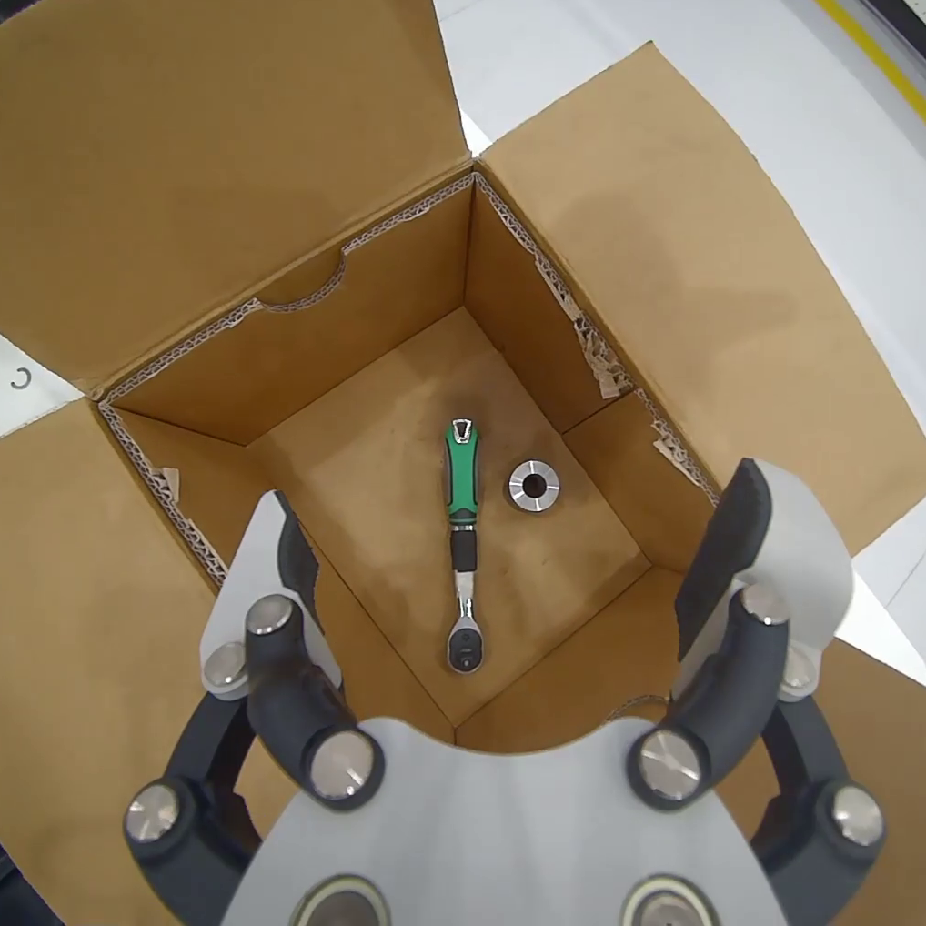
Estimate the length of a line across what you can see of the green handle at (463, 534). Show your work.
Actual size ~ 19.7 cm
Edges: (462, 417), (466, 674)
Size in pixels = sqrt((466 - 462)**2 + (674 - 417)**2) = 257 px
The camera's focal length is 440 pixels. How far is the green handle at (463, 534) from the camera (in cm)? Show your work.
Distance = focal length * actual size / size in pixels = 440 * 19.7 / 257 = 33.7 cm
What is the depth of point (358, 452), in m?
0.363
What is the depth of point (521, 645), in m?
0.367
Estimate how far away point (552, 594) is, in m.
0.374
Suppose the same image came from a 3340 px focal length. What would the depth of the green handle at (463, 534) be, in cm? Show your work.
Distance = focal length * actual size / size in pixels = 3340 * 19.7 / 257 = 256.0 cm
